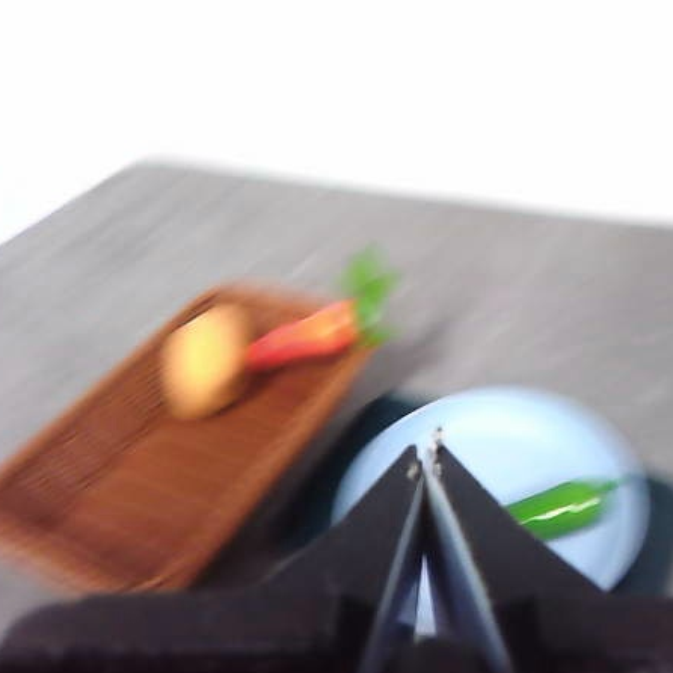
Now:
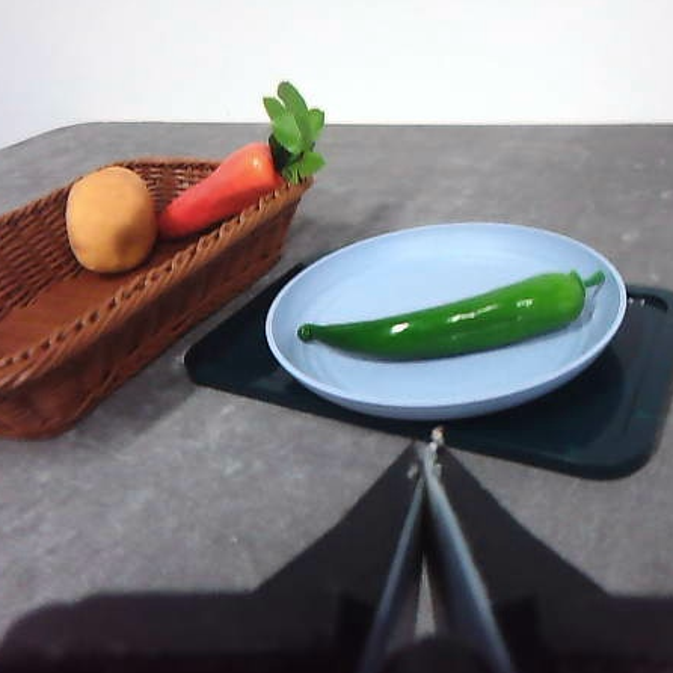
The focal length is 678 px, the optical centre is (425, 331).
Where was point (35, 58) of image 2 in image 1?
[104, 105]
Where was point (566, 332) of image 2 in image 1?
[598, 533]
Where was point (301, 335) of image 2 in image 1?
hidden
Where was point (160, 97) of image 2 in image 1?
[224, 150]
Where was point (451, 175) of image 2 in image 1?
[500, 284]
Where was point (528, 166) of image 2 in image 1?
[572, 278]
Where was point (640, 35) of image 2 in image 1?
out of view
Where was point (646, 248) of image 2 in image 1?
out of view
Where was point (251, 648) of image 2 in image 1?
on the gripper
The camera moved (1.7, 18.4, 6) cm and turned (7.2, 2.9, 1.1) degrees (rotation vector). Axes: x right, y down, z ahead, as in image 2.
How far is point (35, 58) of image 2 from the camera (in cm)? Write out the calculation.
Same point in image 1: (104, 105)
Lens distortion: small
With the camera's turn undone = (104, 105) rotated by (-7.2, -2.9, -1.1) degrees = (69, 198)
Shift in y = 198 - 58 = 140 px
Pixels from centre = 198 - 331 = -133 px
Depth = (focal length · move down - pixels from centre · move ahead) / shift = (678 · 18.4 - (-133) · 6) / 140 = (12475.2 - (-798)) / 140 = 13273.2 / 140 = 94.8 cm
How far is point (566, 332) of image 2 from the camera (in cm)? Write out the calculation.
Same point in image 1: (598, 533)
Lens distortion: small
With the camera's turn undone = (598, 533) rotated by (-7.2, -2.9, -1.1) degrees = (574, 624)
Shift in y = 624 - 332 = 292 px
Pixels from centre = 624 - 331 = 293 px
Depth = (focal length · move down - pixels from centre · move ahead) / shift = (678 · 18.4 - 293 · 6) / 292 = (12475.2 - 1758) / 292 = 10717.2 / 292 = 36.7 cm
